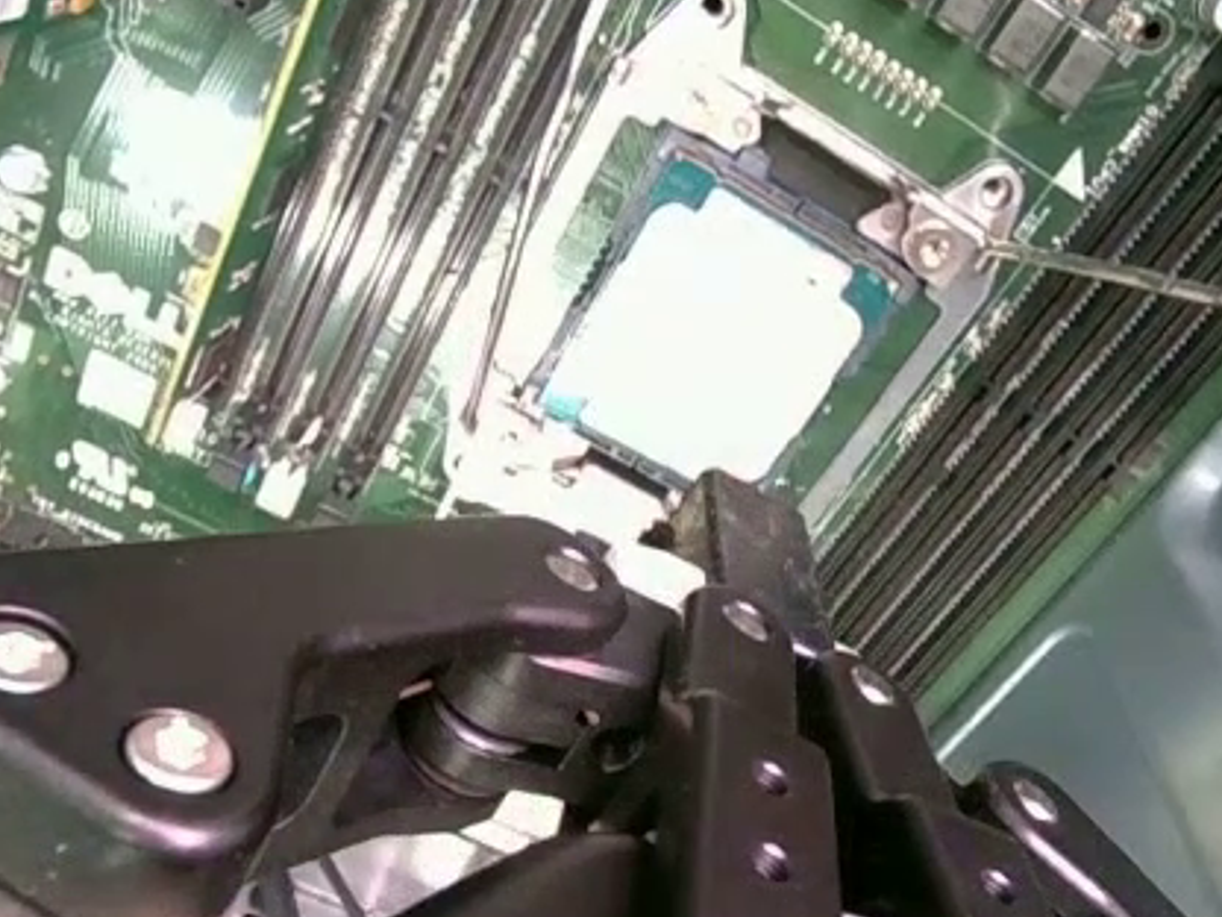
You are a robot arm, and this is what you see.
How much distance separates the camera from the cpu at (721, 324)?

Close to 20.7 cm.

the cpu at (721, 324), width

Maybe 4.4 cm.

